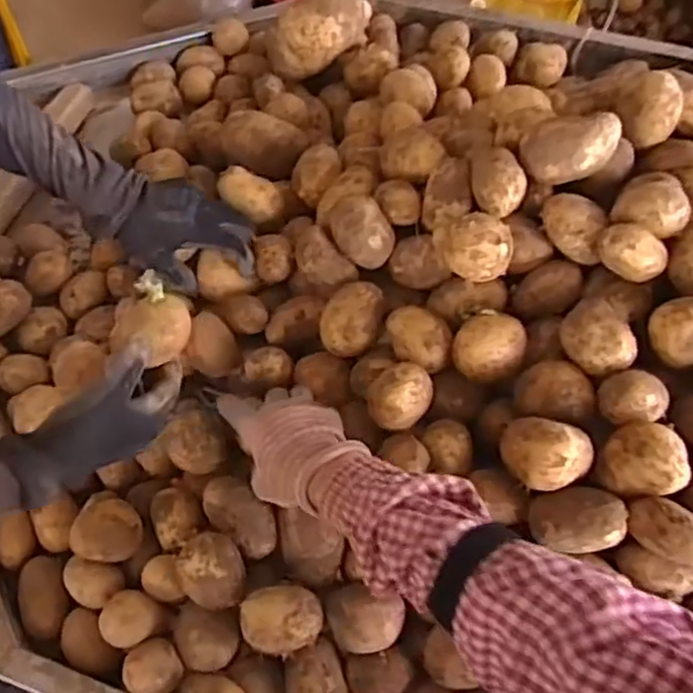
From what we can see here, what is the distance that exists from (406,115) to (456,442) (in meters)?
0.390

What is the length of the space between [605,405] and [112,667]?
44.6cm

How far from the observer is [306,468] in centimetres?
50.7

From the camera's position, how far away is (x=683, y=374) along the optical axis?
0.565 metres

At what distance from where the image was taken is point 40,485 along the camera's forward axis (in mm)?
449

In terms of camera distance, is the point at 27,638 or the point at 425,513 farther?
the point at 27,638

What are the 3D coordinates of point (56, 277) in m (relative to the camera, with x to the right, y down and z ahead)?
(-0.323, -0.077, 0.737)

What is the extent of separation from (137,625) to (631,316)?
476 millimetres

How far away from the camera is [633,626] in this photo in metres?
0.354

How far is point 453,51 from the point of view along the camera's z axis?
2.901ft

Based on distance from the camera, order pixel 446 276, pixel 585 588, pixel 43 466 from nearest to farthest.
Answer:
pixel 585 588
pixel 43 466
pixel 446 276

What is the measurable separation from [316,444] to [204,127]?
0.513 metres

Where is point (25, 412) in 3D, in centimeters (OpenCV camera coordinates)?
(-30.6, 6.3, 62.2)

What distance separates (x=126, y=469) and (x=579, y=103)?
0.569 m

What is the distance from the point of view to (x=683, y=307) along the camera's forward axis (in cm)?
55.4

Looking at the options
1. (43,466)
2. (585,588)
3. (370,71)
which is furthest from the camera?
(370,71)

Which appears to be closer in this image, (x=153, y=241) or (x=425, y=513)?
(x=425, y=513)

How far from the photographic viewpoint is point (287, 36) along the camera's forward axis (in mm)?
875

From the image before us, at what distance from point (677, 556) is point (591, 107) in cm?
43.1

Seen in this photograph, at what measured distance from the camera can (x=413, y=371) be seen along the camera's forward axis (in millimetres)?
561

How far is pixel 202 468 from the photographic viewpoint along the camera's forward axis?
59.7 centimetres

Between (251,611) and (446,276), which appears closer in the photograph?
(251,611)

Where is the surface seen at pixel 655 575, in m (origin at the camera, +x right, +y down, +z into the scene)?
(0.220, 0.165, 0.509)
